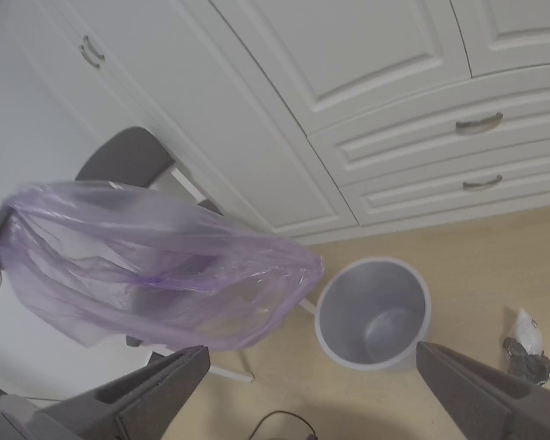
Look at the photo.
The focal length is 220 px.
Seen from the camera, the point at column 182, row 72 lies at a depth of 20.1 inches.
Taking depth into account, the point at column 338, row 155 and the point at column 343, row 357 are 18.7 inches apart.
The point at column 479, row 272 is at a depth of 17.6 inches.
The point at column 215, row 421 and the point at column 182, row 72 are 43.3 inches apart.
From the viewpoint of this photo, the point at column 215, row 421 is 24.8 inches away.
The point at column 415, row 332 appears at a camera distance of 18.1 inches.
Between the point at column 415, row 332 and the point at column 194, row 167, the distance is 33.5 inches.
